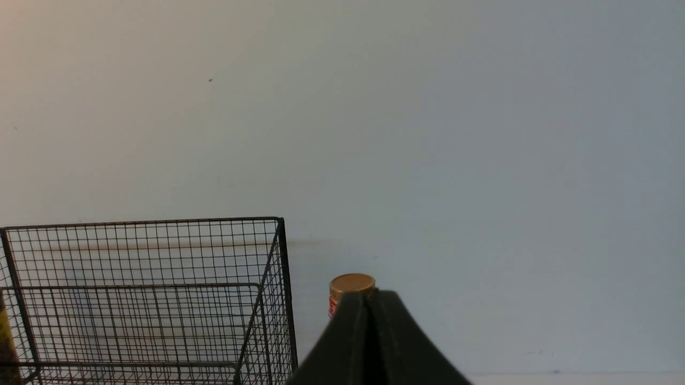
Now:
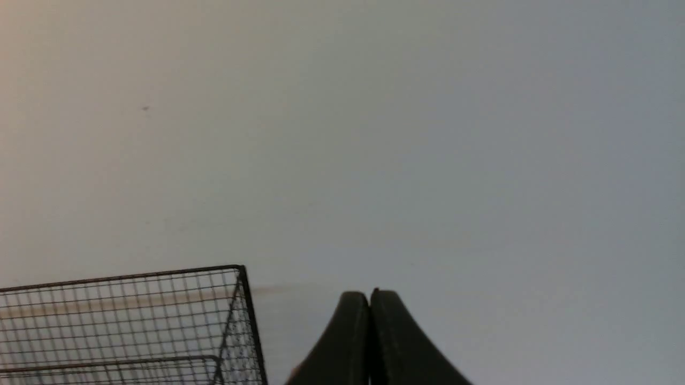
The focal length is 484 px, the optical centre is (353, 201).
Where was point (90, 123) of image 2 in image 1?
[164, 86]
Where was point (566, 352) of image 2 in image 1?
[553, 319]
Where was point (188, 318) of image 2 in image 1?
[231, 258]
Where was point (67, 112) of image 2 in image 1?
[145, 74]
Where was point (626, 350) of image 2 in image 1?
[606, 322]
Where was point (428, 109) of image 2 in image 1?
[454, 98]
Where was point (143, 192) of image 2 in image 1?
[203, 148]
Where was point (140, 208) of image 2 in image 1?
[199, 162]
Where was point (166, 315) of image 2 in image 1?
[212, 255]
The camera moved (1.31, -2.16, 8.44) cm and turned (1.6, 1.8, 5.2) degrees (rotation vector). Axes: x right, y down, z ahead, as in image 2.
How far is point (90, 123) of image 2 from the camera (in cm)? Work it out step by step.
Same point in image 1: (164, 86)
Lens distortion: small
Corrected for the turn = (164, 86) rotated by (-1.6, -1.8, -5.2) degrees = (138, 117)
Parallax in x = 138 - 90 = 48 px
Pixels from centre = 138 - 353 = -215 px
Depth = (focal length * move right - pixels from centre * move ahead) / parallax = (484 * 1.31 - (-215) * 8.44) / 48 = (634.04 - (-1814.6)) / 48 = 2448.64 / 48 = 51.0 cm
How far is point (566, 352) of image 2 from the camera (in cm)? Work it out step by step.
Same point in image 1: (553, 319)
Lens distortion: small
Corrected for the turn = (553, 319) rotated by (-1.6, -1.8, -5.2) degrees = (547, 314)
Parallax in y = 314 - 352 = -38 px
Pixels from centre = 314 - 201 = 113 px
Depth = (focal length * move down - pixels from centre * move ahead) / parallax = (484 * (-2.16) - 113 * 8.44) / (-38) = (-1045.44 - 953.72) / (-38) = -1999.16 / (-38) = 52.6 cm
